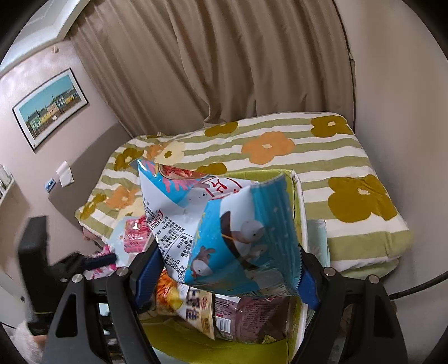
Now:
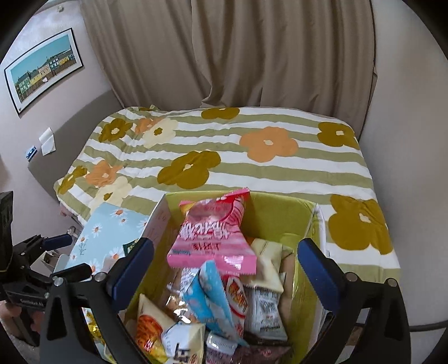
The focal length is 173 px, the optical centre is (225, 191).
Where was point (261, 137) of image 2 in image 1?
[260, 143]
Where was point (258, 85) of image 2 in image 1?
[251, 98]
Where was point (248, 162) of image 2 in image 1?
[251, 166]
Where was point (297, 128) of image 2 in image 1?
[291, 128]
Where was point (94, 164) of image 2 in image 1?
[112, 190]
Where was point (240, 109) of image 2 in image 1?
[238, 122]
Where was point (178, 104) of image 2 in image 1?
[183, 128]
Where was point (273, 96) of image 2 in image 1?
[266, 104]
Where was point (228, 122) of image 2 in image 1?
[230, 135]
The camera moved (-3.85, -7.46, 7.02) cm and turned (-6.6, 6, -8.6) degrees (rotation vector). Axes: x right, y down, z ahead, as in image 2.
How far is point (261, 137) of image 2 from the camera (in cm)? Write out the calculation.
Match in image 1: (260, 143)
Lens distortion: small
Corrected for the turn = (260, 143) rotated by (6.6, -6, 8.6) degrees = (251, 127)
Shift in x = 251 − 261 = -10 px
Pixels from centre = 251 − 225 = 26 px
Depth = (focal length × move right − pixels from centre × move ahead) / shift = (173 × (-3.85) − 26 × 7.02) / (-10) = (-666.05 − 182.52) / (-10) = -848.57 / (-10) = 84.9 cm
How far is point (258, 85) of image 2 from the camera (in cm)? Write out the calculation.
Match in image 1: (251, 98)
Lens distortion: too large to triangulate
Depth ≈ 106.1 cm
